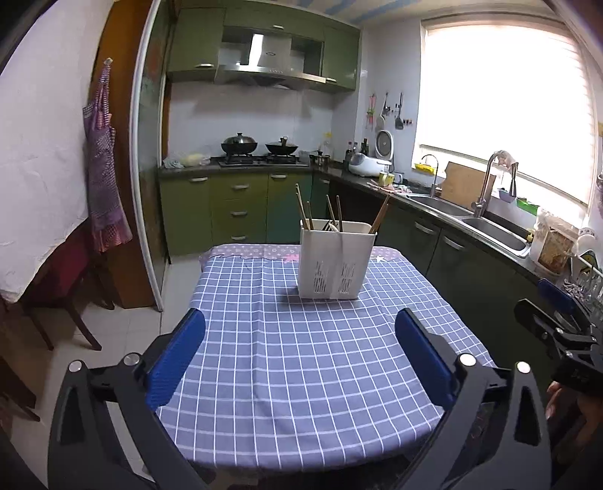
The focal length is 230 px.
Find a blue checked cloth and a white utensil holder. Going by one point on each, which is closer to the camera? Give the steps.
Blue checked cloth: pixel (301, 339), depth ≈ 38.5 cm
White utensil holder: pixel (337, 260), depth ≈ 44.8 cm
Comparison: 38.5 < 44.8
Closer: blue checked cloth
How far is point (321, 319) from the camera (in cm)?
43.6
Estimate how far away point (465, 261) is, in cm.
79.6
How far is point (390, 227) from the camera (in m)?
1.222
